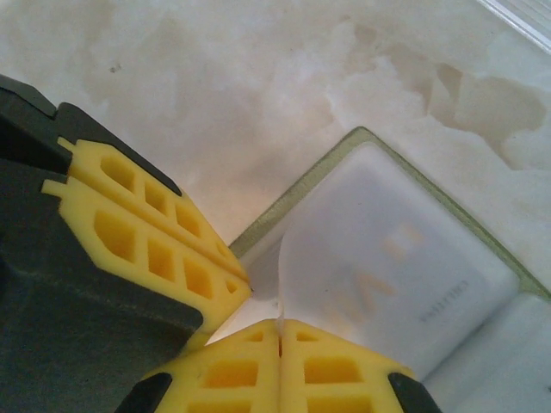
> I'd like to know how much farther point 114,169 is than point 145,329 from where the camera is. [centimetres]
2.5
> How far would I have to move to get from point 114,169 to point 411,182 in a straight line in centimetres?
9.4
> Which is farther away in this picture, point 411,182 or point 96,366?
point 411,182
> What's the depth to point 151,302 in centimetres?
6.1
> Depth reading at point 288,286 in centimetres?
12.0
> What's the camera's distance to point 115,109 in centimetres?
15.2
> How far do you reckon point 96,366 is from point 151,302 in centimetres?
1.6
